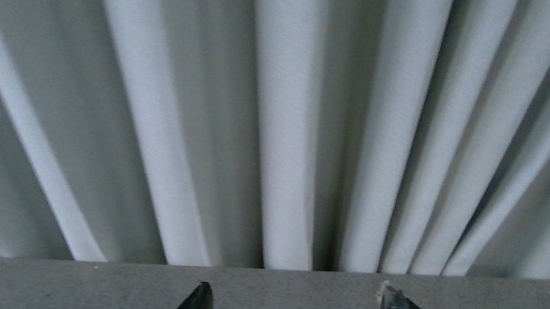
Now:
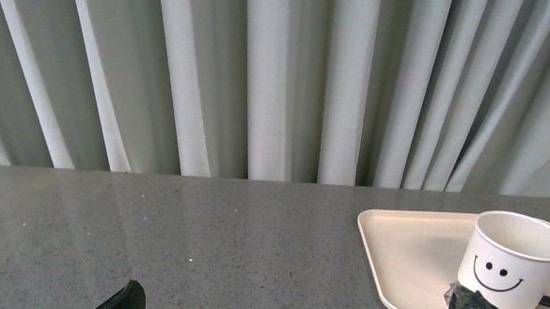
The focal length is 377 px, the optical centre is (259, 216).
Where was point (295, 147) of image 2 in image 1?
[222, 218]
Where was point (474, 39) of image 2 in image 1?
[491, 66]
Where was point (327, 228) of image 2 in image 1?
out of view
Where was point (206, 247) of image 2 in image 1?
out of view
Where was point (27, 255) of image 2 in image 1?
out of view
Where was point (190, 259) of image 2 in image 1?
out of view
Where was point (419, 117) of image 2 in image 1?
[402, 180]
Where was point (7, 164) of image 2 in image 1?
out of view
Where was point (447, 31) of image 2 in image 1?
[445, 52]
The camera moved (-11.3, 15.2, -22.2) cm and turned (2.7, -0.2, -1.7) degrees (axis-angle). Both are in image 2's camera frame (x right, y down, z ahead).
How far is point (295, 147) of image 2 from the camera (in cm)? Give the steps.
In image 1: (222, 218)
Lens distortion: small
With the camera's turn undone = (222, 218) rotated by (-2.7, 0.2, 1.7) degrees = (223, 235)
Shift in y = 235 − 147 = 88 px
Pixels from centre = 235 − 216 = 19 px
Depth = (focal length × move down − pixels from centre × move ahead) ÷ shift = (377 × 15.2 − 19 × (-22.2)) ÷ 88 = (5730.4 − (-421.8)) ÷ 88 = 6152.2 ÷ 88 = 69.9 cm
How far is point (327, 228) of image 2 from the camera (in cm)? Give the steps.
In image 1: out of view, so can't triangulate
Depth ≈ 57.2 cm
